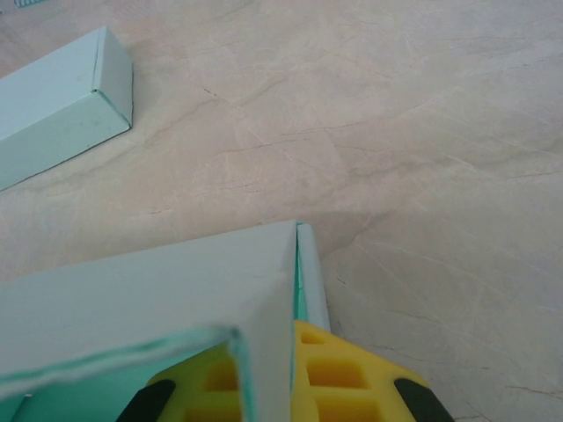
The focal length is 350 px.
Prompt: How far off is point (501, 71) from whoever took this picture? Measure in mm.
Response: 203 millimeters.

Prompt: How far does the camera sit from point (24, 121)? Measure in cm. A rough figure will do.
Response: 28 centimeters.

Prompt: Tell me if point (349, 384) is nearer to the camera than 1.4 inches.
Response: No.

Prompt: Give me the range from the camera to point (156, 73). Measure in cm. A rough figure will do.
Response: 33 centimeters.

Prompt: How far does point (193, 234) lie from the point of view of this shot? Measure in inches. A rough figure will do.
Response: 9 inches.

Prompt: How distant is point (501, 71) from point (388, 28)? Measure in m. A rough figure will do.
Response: 0.09 meters.

